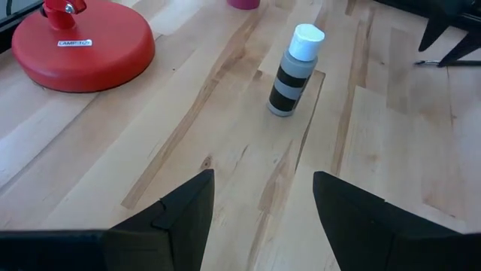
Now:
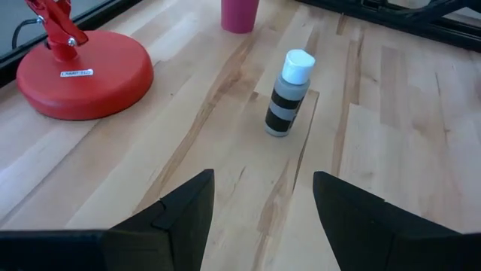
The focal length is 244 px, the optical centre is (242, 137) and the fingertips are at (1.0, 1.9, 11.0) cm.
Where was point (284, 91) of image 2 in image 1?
[291, 68]
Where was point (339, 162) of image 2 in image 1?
[342, 145]
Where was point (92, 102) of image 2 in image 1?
[90, 74]
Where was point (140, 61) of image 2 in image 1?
[141, 34]
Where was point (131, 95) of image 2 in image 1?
[131, 69]
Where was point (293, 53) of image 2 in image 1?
[302, 26]
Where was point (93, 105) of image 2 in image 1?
[91, 77]
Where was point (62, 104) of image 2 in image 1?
[59, 75]
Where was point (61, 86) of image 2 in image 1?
[58, 56]
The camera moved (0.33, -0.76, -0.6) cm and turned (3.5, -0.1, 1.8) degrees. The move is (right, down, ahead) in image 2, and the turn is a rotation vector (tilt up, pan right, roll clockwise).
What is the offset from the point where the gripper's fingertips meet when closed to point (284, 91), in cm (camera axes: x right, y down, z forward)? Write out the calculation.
Same point in image 1: (291, 68)
Lens distortion: small
Without the rotation = (291, 68) rotated by (-3.5, 0.1, -1.8) degrees = (289, 82)
Parallax in y = 82 − 91 = -9 px, too small to triangulate
Depth ≈ 23.9 cm
Right of the camera = (x − centre x) × depth ÷ focal length = (284 − 242) × 23.9 ÷ 244 = 4.1 cm
Down from the camera = (y − centre y) × depth ÷ focal length = (91 − 137) × 23.9 ÷ 244 = -4.5 cm
From the fingertips = (right, down, depth) − fingertips = (4.1, -4.5, 23.9) − (1.0, 1.9, 11.0) = (3.1, -6.4, 12.9) cm
Would closing now pinch that exact spot? no
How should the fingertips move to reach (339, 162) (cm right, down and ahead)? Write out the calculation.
Same point in image 1: (342, 145)
Lens distortion: small
Without the rotation = (342, 145) rotated by (-3.5, 0.1, -1.8) degrees = (343, 157)
Parallax in y = 157 − 162 = -5 px, too small to triangulate
Depth ≈ 27.8 cm
Right of the camera = (x − centre x) × depth ÷ focal length = (339 − 242) × 27.8 ÷ 244 = 11.1 cm
Down from the camera = (y − centre y) × depth ÷ focal length = (162 − 137) × 27.8 ÷ 244 = 2.8 cm
From the fingertips = (right, down, depth) − fingertips = (11.1, 2.8, 27.8) − (1.0, 1.9, 11.0) = (10.1, 0.9, 16.8) cm
Would closing now pinch that exact spot? no
